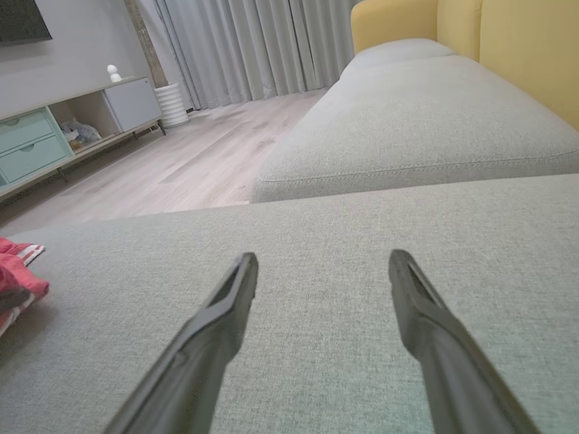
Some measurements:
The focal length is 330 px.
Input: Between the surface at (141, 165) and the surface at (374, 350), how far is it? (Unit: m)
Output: 2.36m
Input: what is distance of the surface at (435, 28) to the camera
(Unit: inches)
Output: 87in
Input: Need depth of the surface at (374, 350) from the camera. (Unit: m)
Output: 0.16m
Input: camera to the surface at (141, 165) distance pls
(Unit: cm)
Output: 226cm
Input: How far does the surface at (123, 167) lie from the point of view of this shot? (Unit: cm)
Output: 229cm
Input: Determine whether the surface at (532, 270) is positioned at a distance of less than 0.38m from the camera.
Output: yes
